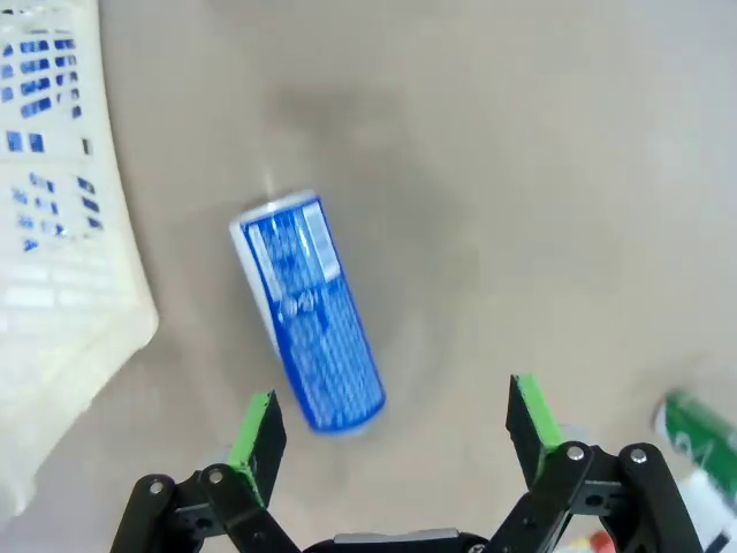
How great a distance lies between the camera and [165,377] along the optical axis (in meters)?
0.264

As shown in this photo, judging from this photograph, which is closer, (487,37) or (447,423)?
(487,37)

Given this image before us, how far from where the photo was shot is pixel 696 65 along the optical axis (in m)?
0.263

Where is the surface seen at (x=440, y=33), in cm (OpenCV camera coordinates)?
(4.6, -16.2, 23.6)

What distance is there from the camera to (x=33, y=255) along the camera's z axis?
0.142 meters

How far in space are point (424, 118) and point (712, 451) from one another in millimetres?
359

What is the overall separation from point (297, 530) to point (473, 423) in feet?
0.576

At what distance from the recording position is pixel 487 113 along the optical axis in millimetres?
253

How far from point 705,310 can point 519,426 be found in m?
0.342

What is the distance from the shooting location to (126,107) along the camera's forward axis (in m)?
0.219

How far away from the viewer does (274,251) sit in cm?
20.7

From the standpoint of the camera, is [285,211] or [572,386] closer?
[285,211]

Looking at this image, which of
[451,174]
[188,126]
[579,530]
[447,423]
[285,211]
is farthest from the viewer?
[579,530]

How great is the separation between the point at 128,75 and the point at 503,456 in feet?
1.320

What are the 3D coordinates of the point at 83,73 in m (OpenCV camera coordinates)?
(-0.173, -0.127, 0.186)

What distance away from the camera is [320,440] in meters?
0.291

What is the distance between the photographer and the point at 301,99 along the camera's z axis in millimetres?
236

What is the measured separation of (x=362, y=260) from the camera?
0.869 ft

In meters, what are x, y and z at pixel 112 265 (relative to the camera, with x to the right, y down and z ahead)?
(-0.148, -0.010, 0.208)

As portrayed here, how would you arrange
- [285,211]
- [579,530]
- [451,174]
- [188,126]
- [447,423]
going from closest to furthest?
[285,211], [188,126], [451,174], [447,423], [579,530]

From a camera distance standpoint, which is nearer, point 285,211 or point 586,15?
point 285,211

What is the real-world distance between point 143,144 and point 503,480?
15.07 inches

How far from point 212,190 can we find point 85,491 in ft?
0.953
